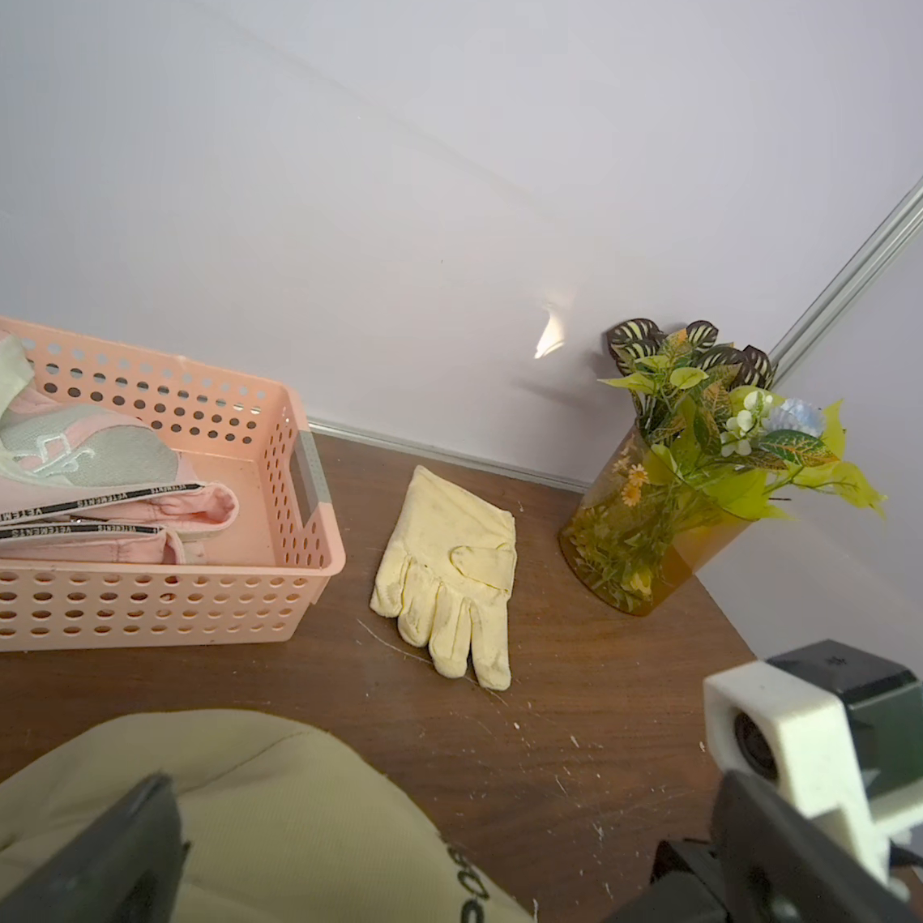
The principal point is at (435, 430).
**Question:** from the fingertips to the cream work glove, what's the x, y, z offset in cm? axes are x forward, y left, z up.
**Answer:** [43.4, -0.7, -3.3]

